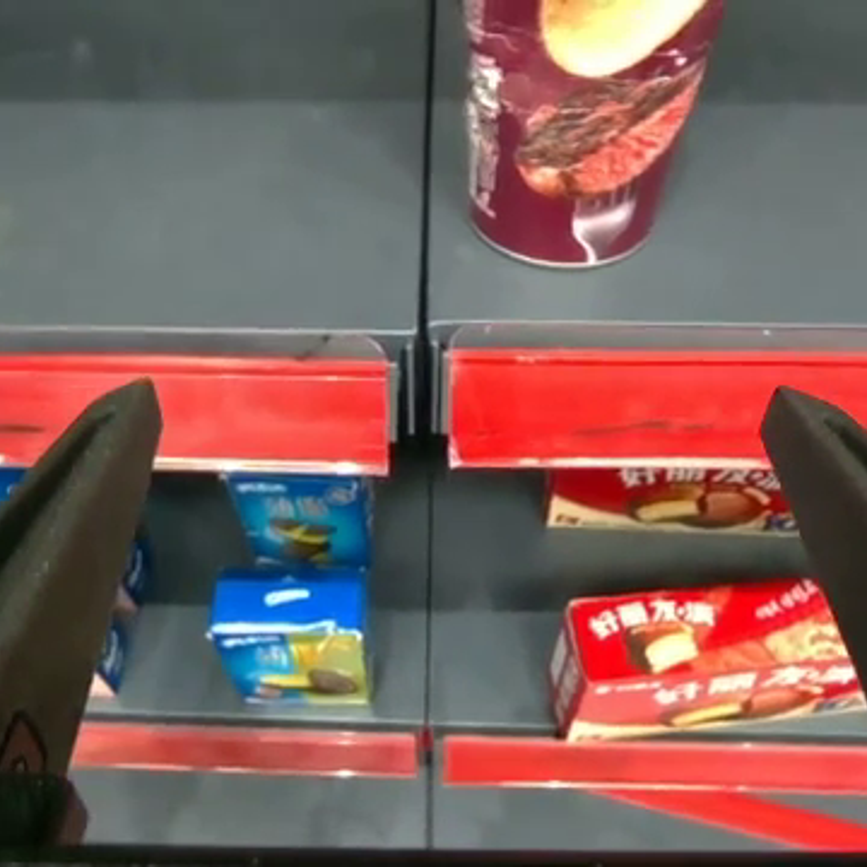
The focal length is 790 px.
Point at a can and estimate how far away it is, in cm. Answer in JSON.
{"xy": [588, 68], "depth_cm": 20.7}
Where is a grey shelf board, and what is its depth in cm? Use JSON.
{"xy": [46, 169], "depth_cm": 31.2}
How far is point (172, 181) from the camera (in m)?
0.303
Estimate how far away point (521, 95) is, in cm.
22.0
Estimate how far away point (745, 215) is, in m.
0.276
